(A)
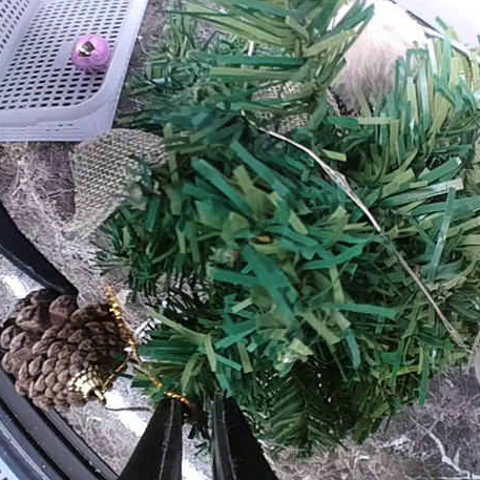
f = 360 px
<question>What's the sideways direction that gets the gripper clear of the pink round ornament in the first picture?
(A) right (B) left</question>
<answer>(A) right</answer>
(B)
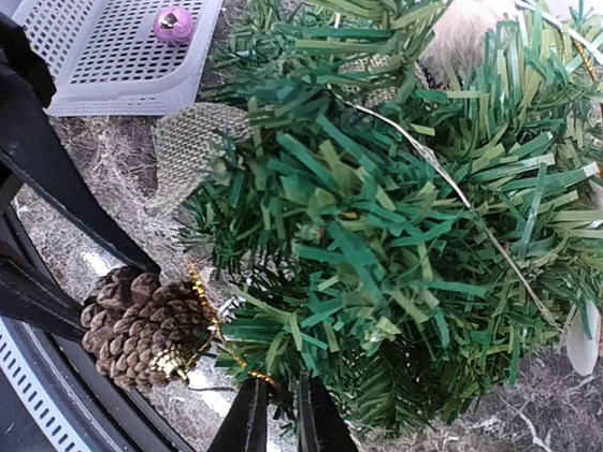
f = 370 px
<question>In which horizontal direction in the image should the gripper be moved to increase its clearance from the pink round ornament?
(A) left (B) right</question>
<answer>(B) right</answer>
